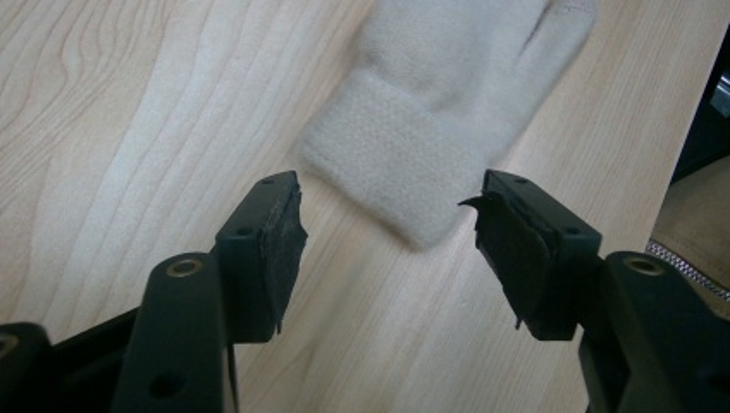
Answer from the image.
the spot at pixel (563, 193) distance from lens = 18.7 cm.
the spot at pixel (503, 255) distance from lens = 9.6 cm.
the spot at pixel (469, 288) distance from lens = 17.2 cm.
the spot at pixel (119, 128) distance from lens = 16.2 cm.
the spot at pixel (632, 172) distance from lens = 19.4 cm.
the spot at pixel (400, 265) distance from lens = 17.0 cm.
